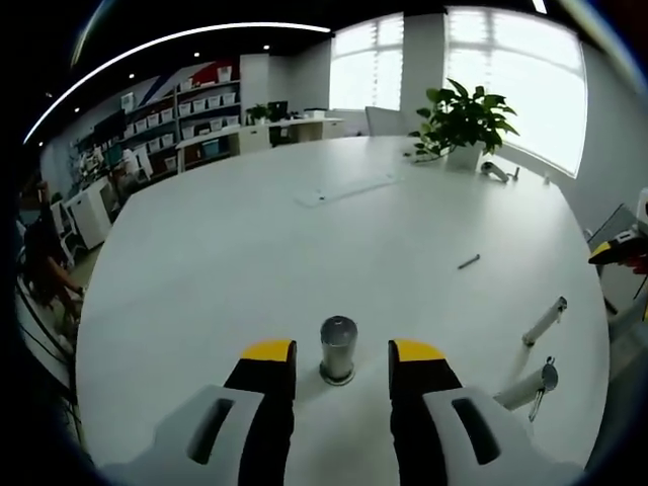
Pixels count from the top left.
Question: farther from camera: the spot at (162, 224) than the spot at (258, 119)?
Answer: No.

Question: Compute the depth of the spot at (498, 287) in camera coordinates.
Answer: 217 mm from the camera.

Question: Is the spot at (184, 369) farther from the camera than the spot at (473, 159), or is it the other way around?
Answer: The farther one is the spot at (473, 159).

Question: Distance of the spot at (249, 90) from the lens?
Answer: It's 3728 mm away.

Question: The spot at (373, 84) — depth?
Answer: 2723 mm, roughly.

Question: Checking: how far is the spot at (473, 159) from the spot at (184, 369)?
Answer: Roughly 988 mm in a straight line.

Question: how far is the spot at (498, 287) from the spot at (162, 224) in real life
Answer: Approximately 578 mm.

